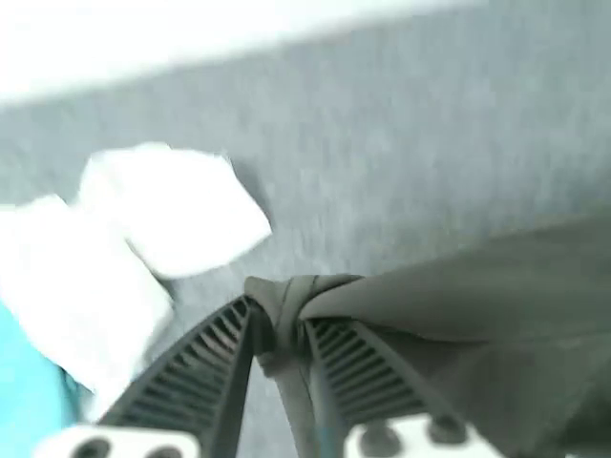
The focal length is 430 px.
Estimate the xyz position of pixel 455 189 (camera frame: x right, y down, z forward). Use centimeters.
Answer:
(12.3, -3.3, 34.8)

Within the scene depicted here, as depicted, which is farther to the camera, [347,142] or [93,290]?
[347,142]

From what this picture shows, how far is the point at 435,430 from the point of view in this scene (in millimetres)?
75

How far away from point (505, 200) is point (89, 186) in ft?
1.14

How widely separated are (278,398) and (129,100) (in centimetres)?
31.9

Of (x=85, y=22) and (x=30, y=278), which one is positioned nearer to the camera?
(x=30, y=278)

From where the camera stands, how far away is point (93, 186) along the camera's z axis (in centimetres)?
37.4

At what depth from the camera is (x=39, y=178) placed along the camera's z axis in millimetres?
406

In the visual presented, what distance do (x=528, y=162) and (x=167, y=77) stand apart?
0.34 metres

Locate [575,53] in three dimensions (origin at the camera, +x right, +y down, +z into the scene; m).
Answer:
(0.241, -0.156, 0.382)

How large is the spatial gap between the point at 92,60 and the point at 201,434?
0.45 m

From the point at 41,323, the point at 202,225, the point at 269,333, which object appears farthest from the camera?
the point at 202,225

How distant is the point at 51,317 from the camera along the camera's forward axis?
0.972 feet

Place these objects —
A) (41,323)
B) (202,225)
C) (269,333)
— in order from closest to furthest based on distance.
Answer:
(269,333), (41,323), (202,225)

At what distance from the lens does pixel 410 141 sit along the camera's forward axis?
37.1 centimetres

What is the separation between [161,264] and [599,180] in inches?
13.64

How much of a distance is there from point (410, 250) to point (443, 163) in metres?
0.08

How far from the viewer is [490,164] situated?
0.35m

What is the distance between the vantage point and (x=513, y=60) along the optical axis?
388 millimetres

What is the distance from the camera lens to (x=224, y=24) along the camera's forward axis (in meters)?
0.42

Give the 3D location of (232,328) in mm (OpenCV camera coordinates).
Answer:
(-19, 26, 112)

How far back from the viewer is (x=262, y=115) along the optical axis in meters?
0.40

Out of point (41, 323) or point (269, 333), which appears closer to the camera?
point (269, 333)
